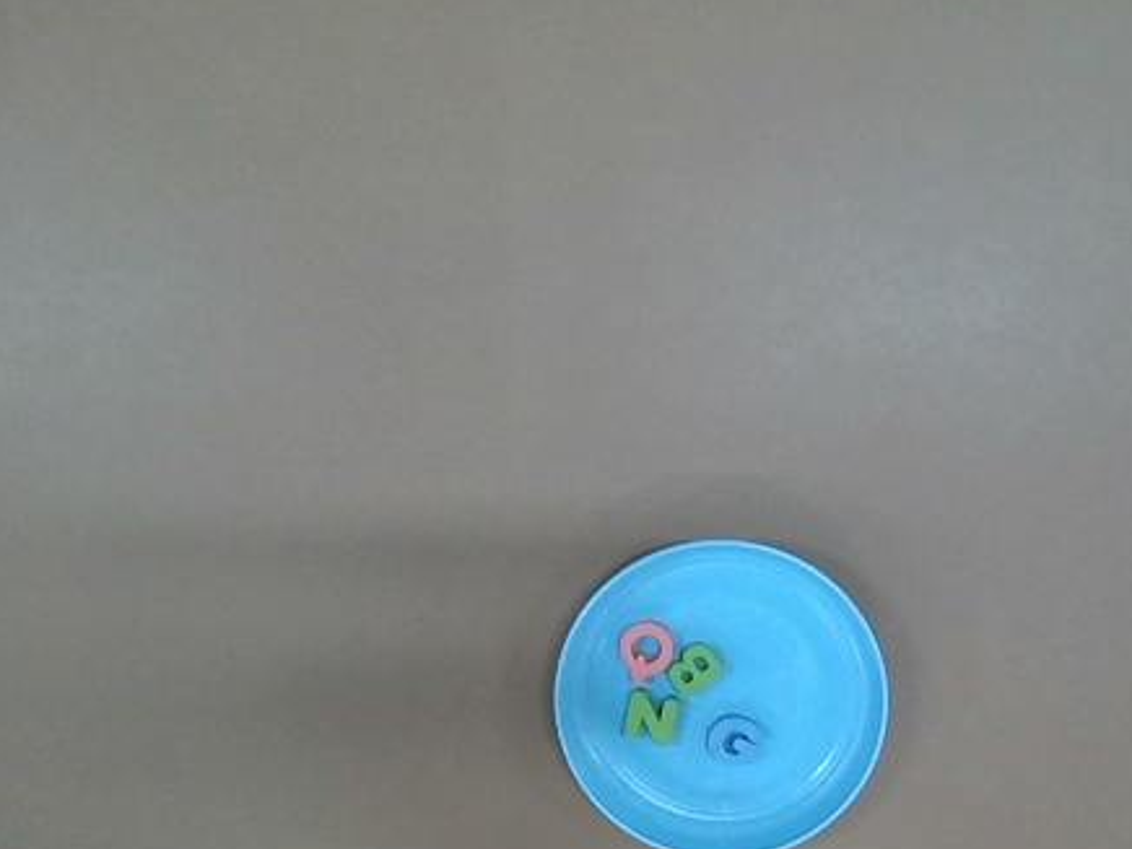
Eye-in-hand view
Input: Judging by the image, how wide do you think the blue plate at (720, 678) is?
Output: About 19.8 centimetres
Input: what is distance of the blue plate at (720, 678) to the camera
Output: About 61.3 centimetres
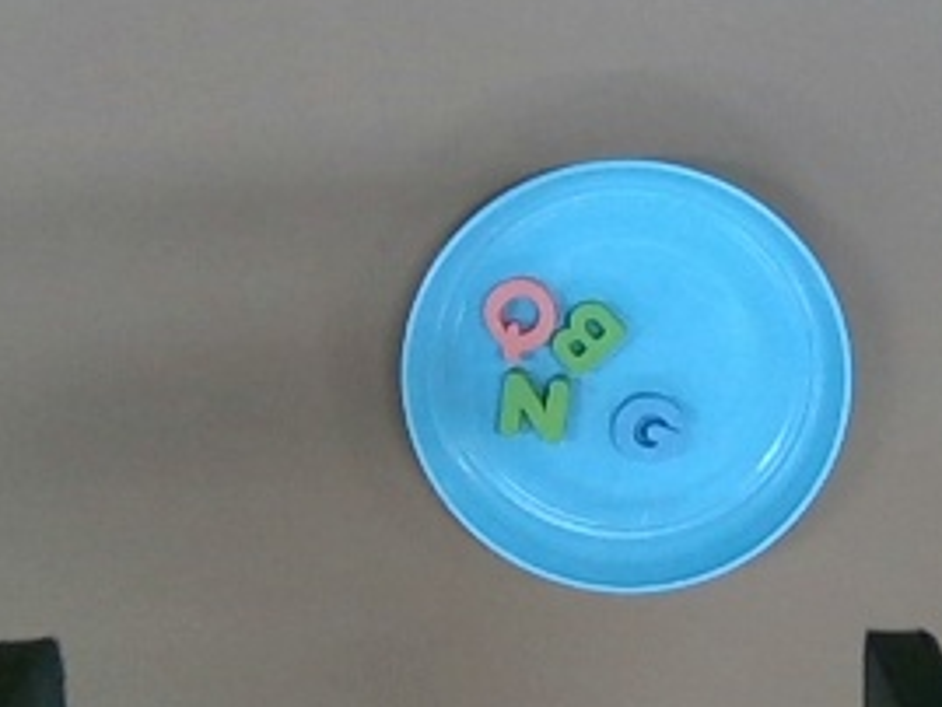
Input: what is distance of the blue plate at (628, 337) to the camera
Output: About 61.3 centimetres
